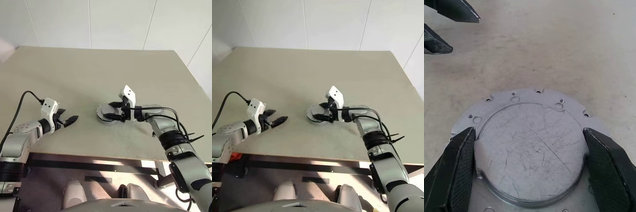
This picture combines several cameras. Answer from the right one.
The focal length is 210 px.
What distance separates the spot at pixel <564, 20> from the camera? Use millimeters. 234 millimeters
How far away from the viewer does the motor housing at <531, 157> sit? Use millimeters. 97 millimeters
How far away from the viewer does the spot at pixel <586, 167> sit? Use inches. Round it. 4 inches
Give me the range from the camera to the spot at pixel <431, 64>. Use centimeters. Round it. 19 centimeters
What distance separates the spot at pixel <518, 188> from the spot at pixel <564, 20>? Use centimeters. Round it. 20 centimeters
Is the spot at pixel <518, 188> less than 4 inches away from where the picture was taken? yes
